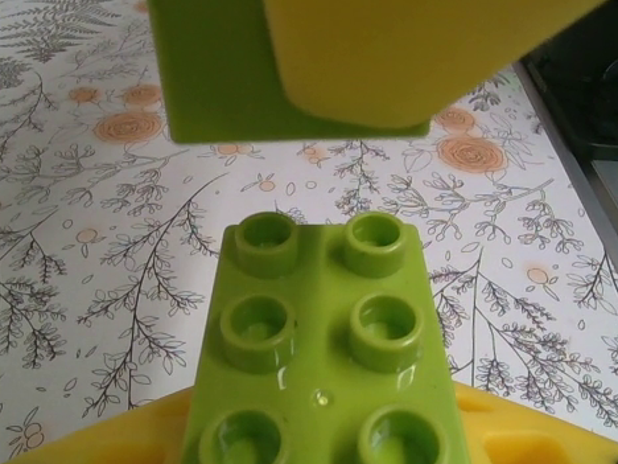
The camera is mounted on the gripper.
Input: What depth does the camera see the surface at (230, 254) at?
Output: 77 mm
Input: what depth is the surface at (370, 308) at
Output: 68 mm
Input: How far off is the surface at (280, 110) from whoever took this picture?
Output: 58 mm
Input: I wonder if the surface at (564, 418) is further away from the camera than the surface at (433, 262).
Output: Nope
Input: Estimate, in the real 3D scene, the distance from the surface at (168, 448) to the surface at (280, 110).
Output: 48 mm
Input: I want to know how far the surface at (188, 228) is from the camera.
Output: 241 mm
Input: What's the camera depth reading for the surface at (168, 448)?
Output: 70 mm
